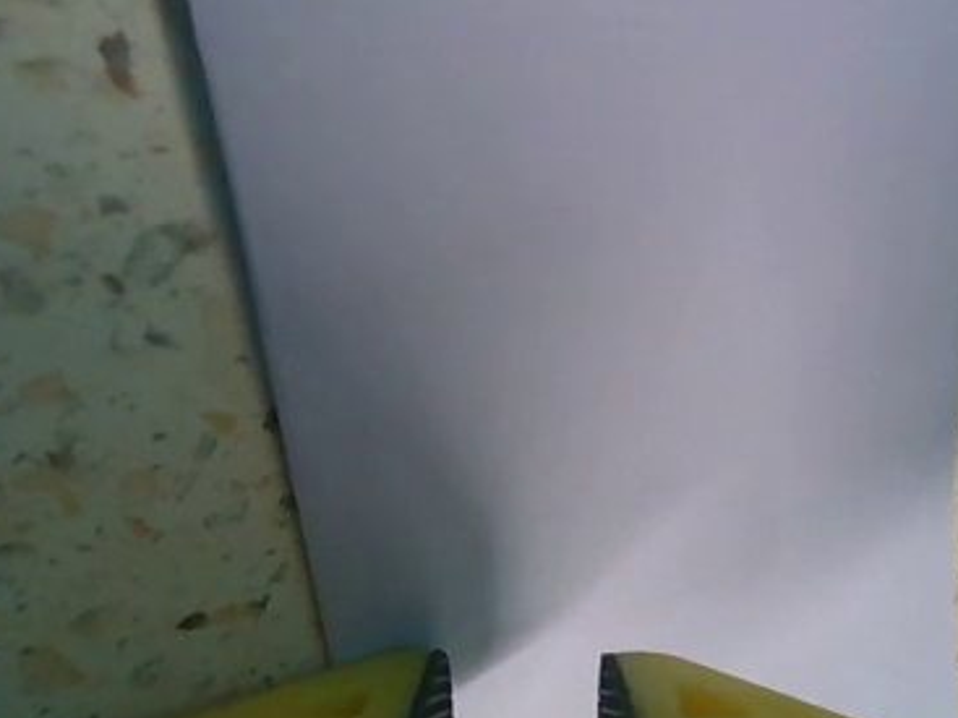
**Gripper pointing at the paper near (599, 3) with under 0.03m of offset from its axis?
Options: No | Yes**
No

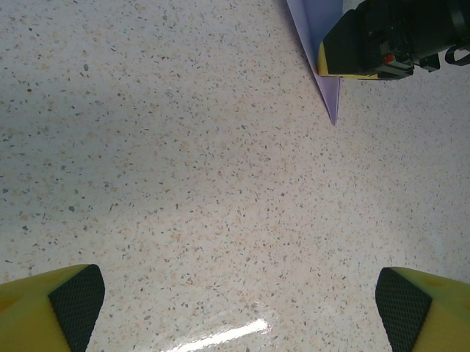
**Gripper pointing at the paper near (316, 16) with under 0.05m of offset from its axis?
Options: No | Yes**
No

